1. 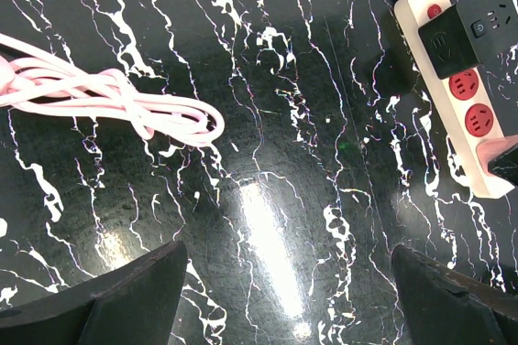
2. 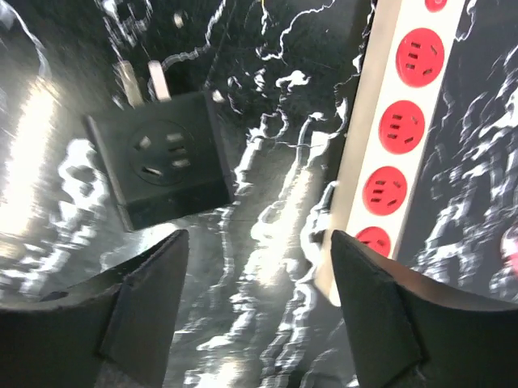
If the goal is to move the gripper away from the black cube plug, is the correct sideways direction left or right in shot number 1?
left
